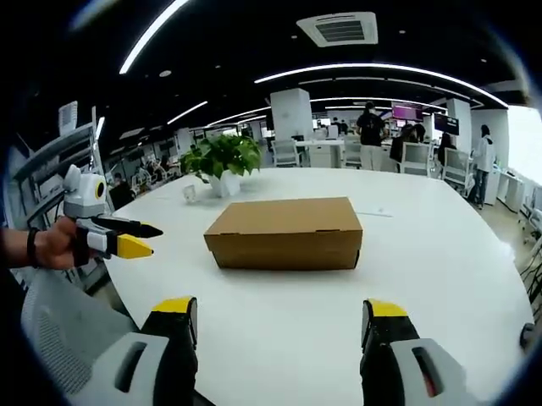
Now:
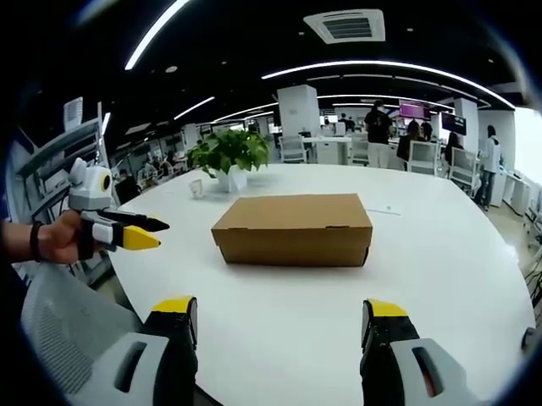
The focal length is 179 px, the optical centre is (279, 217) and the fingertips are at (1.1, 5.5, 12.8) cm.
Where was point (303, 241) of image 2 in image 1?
[294, 245]
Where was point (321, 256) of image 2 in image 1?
[313, 260]
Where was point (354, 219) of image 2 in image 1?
[345, 223]
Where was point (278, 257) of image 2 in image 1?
[271, 261]
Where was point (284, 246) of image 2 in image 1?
[276, 250]
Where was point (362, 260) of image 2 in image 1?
[354, 262]
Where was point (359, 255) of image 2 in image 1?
[351, 257]
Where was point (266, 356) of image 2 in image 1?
[262, 358]
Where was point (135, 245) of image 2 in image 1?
[128, 254]
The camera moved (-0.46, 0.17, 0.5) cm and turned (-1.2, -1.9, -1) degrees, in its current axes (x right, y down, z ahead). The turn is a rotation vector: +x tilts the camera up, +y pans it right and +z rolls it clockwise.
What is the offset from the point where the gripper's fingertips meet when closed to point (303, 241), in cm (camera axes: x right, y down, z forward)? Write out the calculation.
Same point in image 1: (294, 245)
Lens distortion: small
Corrected for the turn = (294, 245) rotated by (1.2, 1.9, 1) degrees = (299, 242)
Disparity in x = 299 - 303 = -4 px, too small to triangulate
Depth ≈ 30.7 cm
Right of the camera = (x - centre x) × depth / focal length = (303 - 279) × 30.7 / 179 = 4.1 cm
Down from the camera = (y - centre y) × depth / focal length = (241 - 217) × 30.7 / 179 = 4.1 cm
From the fingertips = (right, down, depth) - fingertips = (4.1, 4.1, 30.7) - (1.1, 5.5, 12.8) = (3.0, -1.4, 17.9) cm
Between the fingers? no
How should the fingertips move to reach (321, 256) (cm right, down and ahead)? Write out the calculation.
Same point in image 1: (313, 260)
Lens distortion: small
Corrected for the turn = (313, 260) rotated by (1.2, 1.9, 1) degrees = (318, 257)
Disparity in x = 318 - 321 = -3 px, too small to triangulate
Depth ≈ 31.7 cm
Right of the camera ≈ 7.7 cm
Down from the camera ≈ 7.2 cm
From the fingertips = (right, down, depth) - fingertips = (7.7, 7.2, 31.7) - (1.1, 5.5, 12.8) = (6.6, 1.7, 18.9) cm
Between the fingers? no
